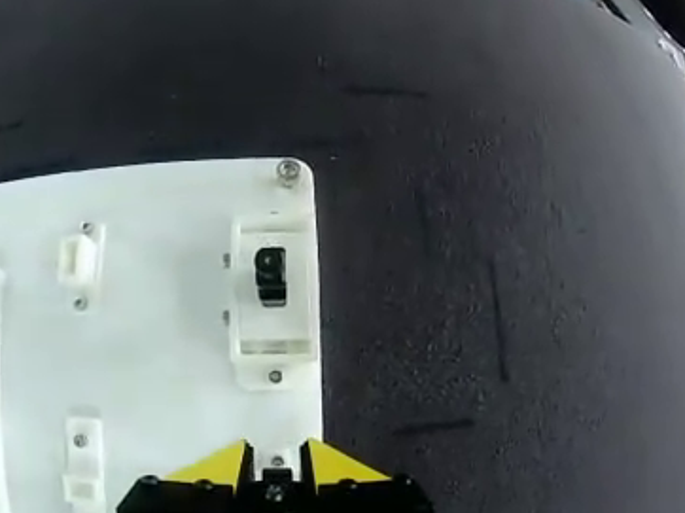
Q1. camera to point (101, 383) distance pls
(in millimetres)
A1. 128 millimetres

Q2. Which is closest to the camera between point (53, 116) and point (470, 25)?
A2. point (53, 116)

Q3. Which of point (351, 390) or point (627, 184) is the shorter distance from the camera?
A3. point (351, 390)

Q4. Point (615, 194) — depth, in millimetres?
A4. 209 millimetres

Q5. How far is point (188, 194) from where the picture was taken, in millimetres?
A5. 154 millimetres

